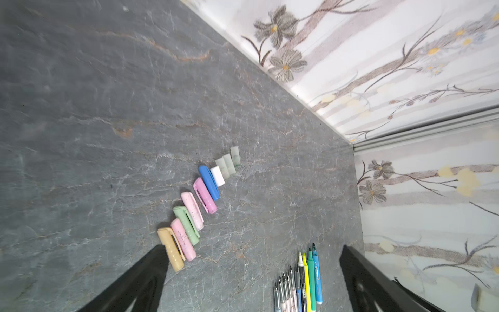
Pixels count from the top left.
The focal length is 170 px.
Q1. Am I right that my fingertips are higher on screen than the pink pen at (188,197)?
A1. no

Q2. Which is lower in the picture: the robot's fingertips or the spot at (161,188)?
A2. the robot's fingertips

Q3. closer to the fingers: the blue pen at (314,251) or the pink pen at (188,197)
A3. pink pen

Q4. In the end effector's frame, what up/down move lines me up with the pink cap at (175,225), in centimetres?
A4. down by 10.1

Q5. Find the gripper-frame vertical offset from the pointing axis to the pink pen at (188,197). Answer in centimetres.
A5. down by 8.2

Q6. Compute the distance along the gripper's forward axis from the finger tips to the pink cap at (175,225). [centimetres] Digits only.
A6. 11.1

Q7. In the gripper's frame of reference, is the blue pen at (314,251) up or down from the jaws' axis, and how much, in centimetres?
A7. down by 31.5

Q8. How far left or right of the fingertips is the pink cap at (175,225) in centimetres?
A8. left by 10.6

